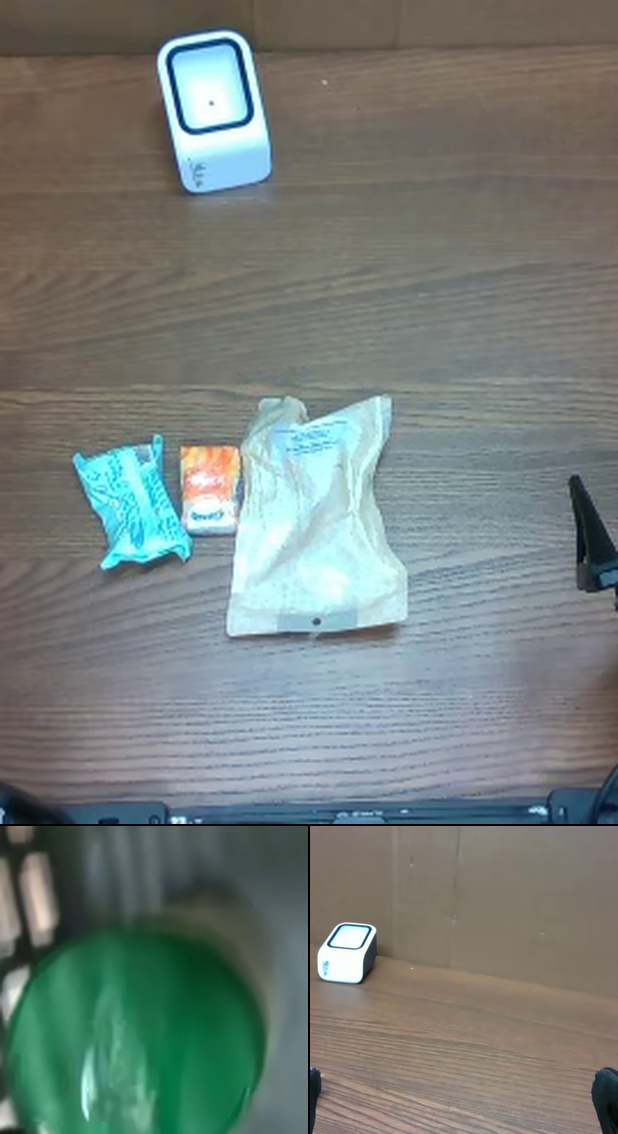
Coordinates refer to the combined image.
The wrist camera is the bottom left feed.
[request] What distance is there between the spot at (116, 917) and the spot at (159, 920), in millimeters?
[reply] about 73 millimeters
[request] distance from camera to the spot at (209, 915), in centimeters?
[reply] about 21.9 centimeters
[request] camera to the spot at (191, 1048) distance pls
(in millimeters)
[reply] about 180 millimeters
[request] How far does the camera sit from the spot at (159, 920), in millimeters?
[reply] about 197 millimeters
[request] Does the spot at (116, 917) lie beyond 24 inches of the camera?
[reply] no
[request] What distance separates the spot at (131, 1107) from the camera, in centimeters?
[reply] about 18.8 centimeters
